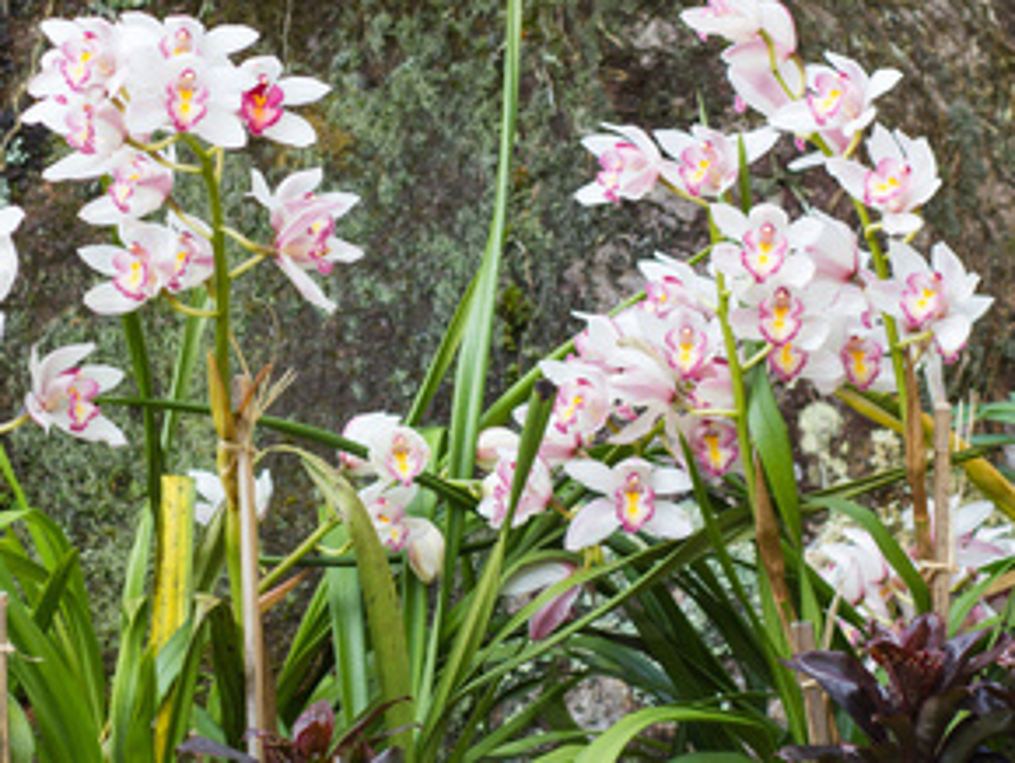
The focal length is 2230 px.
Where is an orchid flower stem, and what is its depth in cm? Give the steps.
Position in the image: (236, 453)
Opposite edges: (194, 138), (264, 747)
Apparent size = √((264 - 194)² + (747 - 138)²) = 613 px
Real size ≈ 37.9 cm
Depth = focal length × real size / apparent size = 2230 × 37.9 / 613 = 137.9 cm
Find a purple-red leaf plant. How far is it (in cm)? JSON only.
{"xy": [911, 757], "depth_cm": 132.1}
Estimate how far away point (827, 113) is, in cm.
137.0
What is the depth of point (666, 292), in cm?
139.1
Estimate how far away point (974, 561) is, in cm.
151.8
